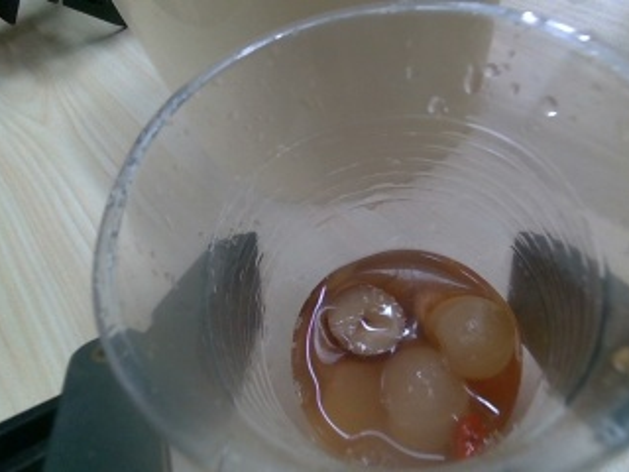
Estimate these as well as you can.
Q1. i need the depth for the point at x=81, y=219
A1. 20.1cm

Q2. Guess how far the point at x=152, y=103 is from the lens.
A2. 24.3cm

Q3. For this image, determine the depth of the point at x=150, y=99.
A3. 24.6cm

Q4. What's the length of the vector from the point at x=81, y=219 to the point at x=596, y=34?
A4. 26.1cm

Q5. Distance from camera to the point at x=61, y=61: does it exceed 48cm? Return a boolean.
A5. false

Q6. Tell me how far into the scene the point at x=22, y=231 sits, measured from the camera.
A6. 20.5cm

